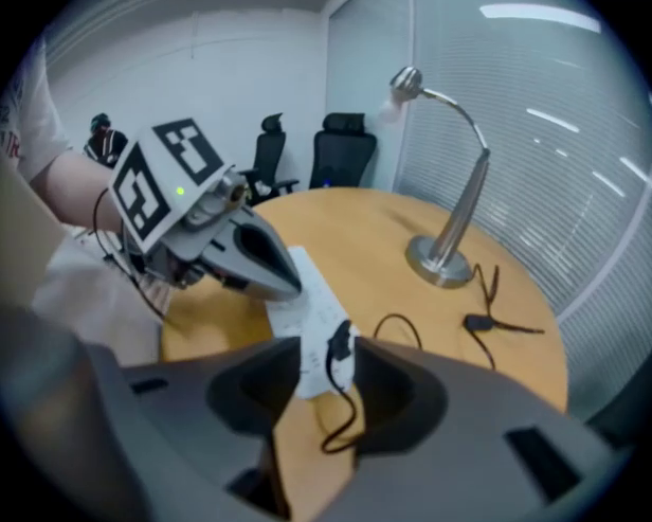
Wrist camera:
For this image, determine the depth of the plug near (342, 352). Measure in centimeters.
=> 14.9 centimeters
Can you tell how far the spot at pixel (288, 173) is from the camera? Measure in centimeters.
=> 177.8 centimeters
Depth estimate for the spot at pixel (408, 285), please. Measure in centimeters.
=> 27.4 centimeters
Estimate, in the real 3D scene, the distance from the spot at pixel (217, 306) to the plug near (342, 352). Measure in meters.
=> 0.200 meters
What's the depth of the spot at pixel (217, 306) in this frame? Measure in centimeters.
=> 21.7 centimeters
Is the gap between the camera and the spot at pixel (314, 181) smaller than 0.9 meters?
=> No
